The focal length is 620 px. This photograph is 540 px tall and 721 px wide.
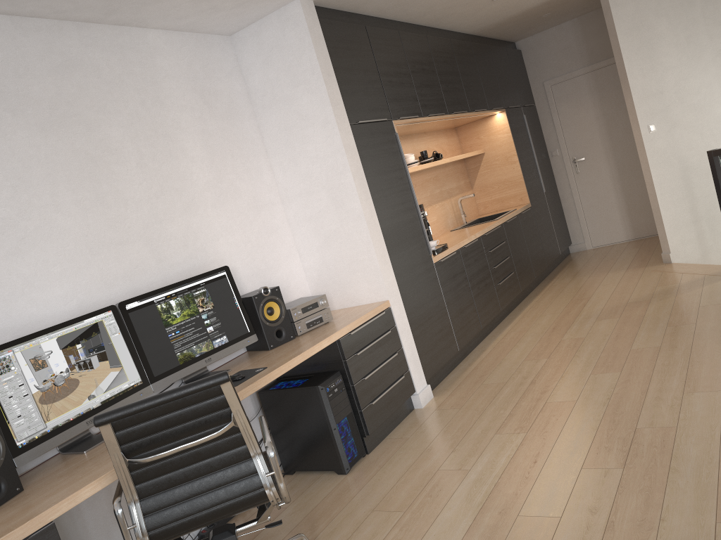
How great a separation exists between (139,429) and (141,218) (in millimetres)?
1461

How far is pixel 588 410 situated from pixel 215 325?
80.4 inches

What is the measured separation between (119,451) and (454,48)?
191 inches

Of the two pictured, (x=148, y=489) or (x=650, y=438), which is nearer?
(x=148, y=489)

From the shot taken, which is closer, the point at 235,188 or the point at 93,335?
the point at 93,335

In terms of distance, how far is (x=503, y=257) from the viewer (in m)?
5.82

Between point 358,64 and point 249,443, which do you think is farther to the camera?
point 358,64

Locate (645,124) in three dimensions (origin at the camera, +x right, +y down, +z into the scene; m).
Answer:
(2.62, -1.34, 5.74)

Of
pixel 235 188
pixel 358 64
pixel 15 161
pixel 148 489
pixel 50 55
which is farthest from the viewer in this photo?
pixel 358 64

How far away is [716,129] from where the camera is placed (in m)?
5.91

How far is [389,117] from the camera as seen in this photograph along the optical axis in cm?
448

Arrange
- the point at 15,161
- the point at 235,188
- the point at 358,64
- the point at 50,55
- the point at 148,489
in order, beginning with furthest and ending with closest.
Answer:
the point at 358,64 > the point at 235,188 > the point at 50,55 > the point at 15,161 > the point at 148,489

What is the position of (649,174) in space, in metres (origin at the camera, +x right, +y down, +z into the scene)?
(2.69, -0.89, 5.80)

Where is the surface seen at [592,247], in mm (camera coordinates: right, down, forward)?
(2888, -276, 7773)

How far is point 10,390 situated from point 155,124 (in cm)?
167

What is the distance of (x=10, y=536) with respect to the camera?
1935mm

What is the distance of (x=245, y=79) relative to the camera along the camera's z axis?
4.17m

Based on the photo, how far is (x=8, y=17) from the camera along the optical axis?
2.88 meters

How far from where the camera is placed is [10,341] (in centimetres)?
248

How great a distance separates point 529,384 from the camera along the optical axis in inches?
155

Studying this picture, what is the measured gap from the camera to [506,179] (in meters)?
6.85

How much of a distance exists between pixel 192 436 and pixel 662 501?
1.77m

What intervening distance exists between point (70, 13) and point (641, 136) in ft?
15.8
